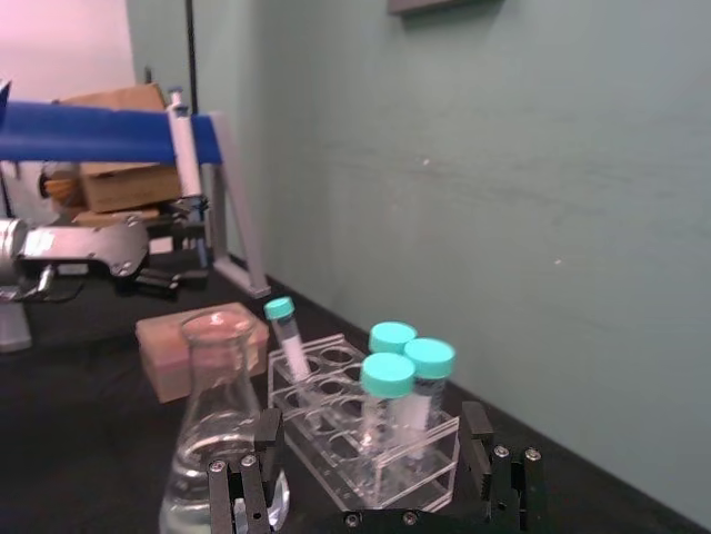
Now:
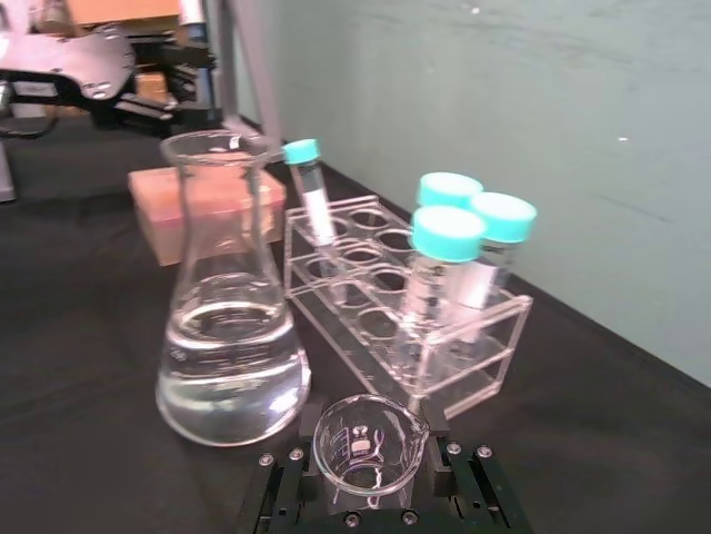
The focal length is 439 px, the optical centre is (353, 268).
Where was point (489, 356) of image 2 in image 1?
[438, 469]
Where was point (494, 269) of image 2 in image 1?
[429, 399]
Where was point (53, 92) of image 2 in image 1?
[86, 270]
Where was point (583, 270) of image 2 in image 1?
[547, 379]
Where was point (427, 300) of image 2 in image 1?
[378, 428]
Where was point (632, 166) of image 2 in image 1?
[571, 285]
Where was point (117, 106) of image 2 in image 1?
[136, 279]
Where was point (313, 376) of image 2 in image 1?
[292, 497]
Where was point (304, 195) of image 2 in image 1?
[283, 342]
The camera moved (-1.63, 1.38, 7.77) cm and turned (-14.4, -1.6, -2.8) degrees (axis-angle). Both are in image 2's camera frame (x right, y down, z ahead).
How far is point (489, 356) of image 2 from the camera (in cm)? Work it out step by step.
Match in image 1: (438, 469)
Lens distortion: small
Without the rotation = (438, 469) rotated by (14.4, 1.6, 2.8) degrees = (437, 352)
Parallax in x = 437 − 489 = -52 px
Pixels from centre = 437 − 353 = 84 px
Depth = (focal length × move right − pixels from centre × move ahead) ÷ parallax = (439 × (-1.63) − 84 × 7.77) ÷ (-52) = (-715.57 − 652.68) ÷ (-52) = -1368.25 ÷ (-52) = 26.3 cm
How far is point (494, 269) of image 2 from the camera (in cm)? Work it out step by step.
Match in image 1: (429, 399)
Lens distortion: small
Without the rotation = (429, 399) rotated by (14.4, 1.6, 2.8) degrees = (435, 289)
Parallax in x = 435 − 494 = -59 px
Pixels from centre = 435 − 353 = 82 px
Depth = (focal length × move right − pixels from centre × move ahead) ÷ parallax = (439 × (-1.63) − 82 × 7.77) ÷ (-59) = (-715.57 − 637.14) ÷ (-59) = -1352.71 ÷ (-59) = 22.9 cm
